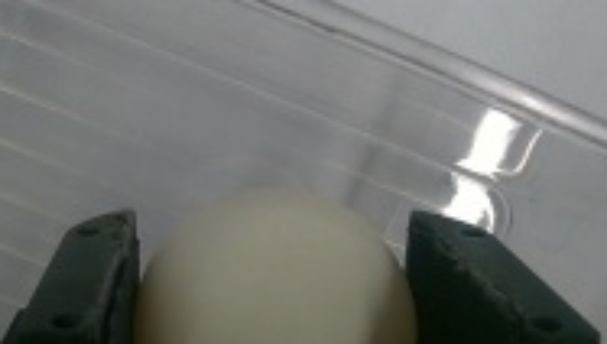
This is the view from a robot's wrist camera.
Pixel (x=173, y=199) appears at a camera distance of 146 mm.
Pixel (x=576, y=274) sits 159 mm from the camera.
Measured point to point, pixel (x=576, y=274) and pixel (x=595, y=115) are 34 mm apart.
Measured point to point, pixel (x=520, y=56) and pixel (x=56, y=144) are 98 mm apart.
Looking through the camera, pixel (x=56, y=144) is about 142 mm away.
